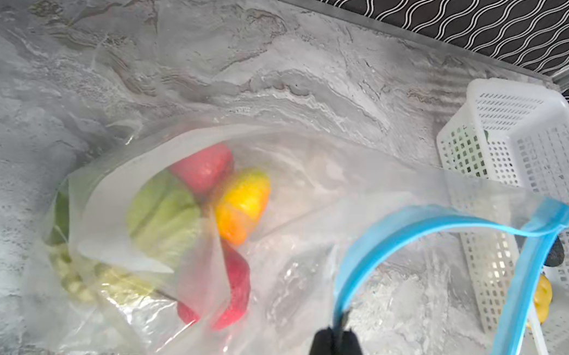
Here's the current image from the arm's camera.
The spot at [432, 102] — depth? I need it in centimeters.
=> 54.9 cm
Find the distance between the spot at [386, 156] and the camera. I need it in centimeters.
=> 47.8 cm
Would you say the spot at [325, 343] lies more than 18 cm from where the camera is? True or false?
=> false
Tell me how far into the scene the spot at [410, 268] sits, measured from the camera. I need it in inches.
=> 17.8 in
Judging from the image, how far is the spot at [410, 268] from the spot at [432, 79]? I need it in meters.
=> 0.298 m
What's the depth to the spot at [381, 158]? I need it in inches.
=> 18.6 in
